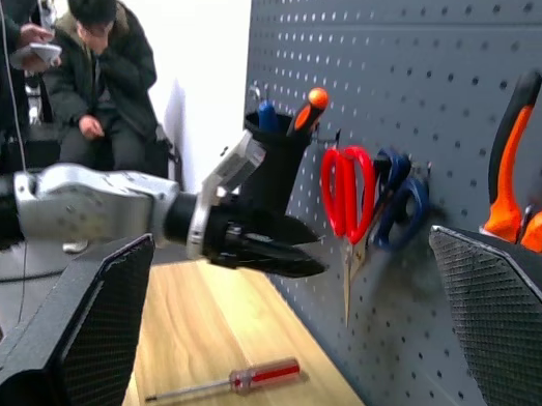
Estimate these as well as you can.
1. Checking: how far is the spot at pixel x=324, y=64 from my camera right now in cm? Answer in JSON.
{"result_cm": 48.9}
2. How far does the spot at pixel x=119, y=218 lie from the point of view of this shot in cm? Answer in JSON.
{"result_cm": 32.8}
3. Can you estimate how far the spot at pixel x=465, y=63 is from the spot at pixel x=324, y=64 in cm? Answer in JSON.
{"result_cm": 20.5}
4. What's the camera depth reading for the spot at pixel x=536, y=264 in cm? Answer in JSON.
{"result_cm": 7.6}
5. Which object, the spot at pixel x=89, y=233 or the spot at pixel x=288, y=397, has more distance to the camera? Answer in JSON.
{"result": "spot at pixel x=288, y=397"}
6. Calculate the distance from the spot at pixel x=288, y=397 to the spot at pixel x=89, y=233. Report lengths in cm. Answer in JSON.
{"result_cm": 28.4}
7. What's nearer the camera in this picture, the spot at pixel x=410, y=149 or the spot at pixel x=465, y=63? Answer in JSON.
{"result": "spot at pixel x=465, y=63"}
